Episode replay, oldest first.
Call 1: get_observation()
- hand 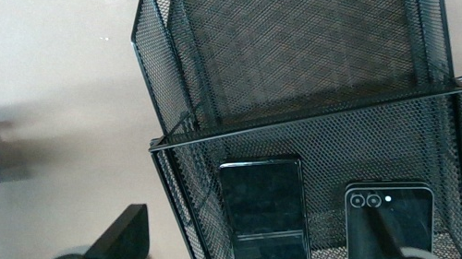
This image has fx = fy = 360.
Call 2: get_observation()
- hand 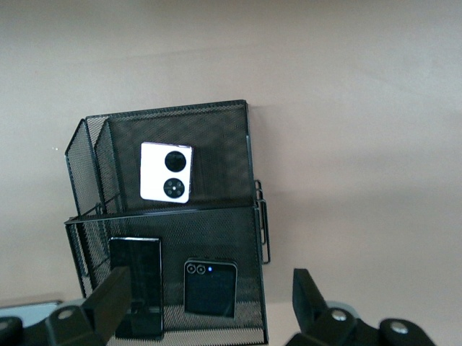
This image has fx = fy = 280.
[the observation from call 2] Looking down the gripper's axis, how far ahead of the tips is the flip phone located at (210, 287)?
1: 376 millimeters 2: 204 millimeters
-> 2
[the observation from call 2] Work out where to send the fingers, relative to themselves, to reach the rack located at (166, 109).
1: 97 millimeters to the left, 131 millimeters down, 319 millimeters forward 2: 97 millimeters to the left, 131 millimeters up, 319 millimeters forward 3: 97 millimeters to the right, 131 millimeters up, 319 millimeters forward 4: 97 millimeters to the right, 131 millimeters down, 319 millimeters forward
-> 2
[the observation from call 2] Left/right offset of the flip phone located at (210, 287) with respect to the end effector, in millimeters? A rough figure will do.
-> 18 millimeters to the left
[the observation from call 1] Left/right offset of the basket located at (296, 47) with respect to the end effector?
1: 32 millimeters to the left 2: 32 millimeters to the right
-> 2
